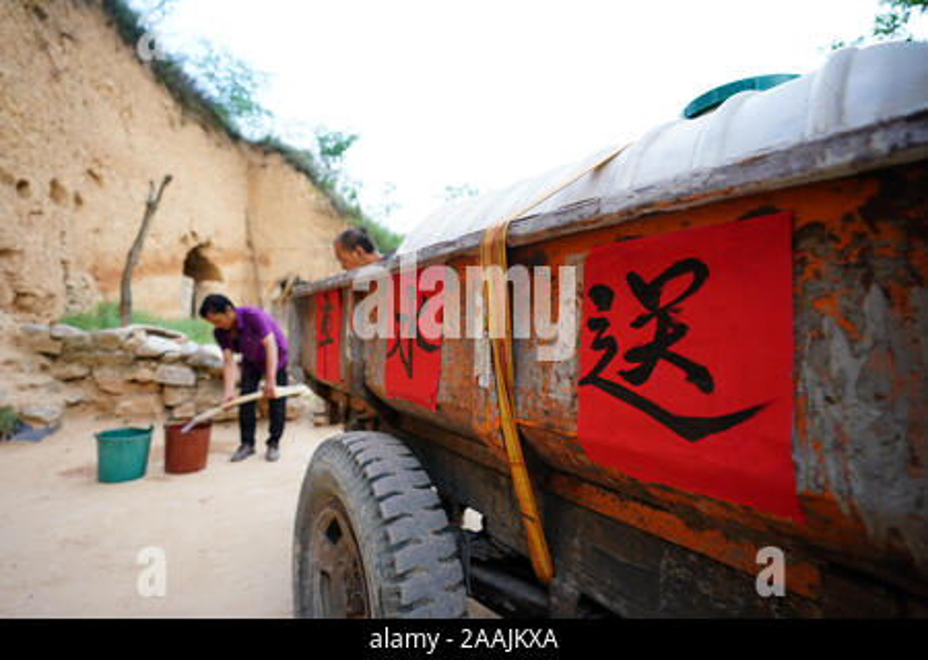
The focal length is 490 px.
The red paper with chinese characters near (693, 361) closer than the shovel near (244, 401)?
yep
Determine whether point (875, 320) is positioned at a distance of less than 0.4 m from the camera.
nope
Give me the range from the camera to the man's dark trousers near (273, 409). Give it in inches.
approx. 164.4 in
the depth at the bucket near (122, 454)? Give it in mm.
approx. 3327 mm
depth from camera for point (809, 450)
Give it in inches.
approx. 31.5 in
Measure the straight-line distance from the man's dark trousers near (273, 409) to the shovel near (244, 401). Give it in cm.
approx. 62.5 cm
